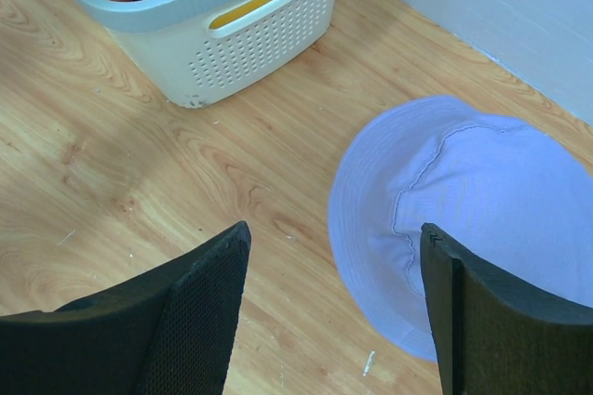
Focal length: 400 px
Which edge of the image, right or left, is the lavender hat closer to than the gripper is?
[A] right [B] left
A
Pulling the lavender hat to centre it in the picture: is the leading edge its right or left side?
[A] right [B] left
B
